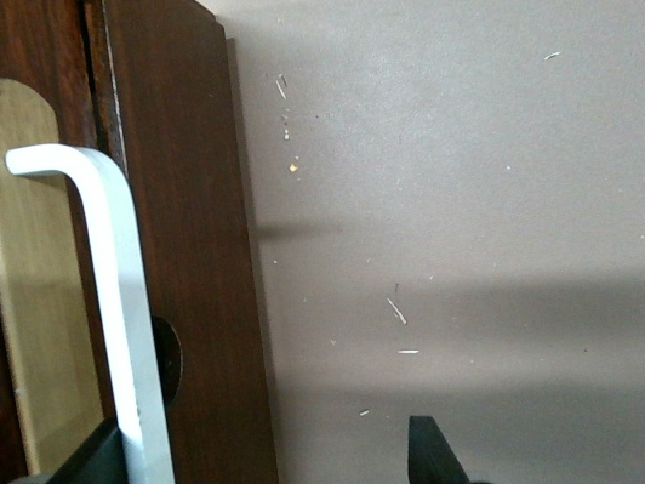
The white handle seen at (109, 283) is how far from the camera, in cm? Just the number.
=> 12.8
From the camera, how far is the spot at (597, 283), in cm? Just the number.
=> 23.5
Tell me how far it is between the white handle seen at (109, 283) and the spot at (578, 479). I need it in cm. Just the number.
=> 25.5
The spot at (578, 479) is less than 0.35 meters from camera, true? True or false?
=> True.
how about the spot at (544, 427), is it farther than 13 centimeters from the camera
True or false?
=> True.
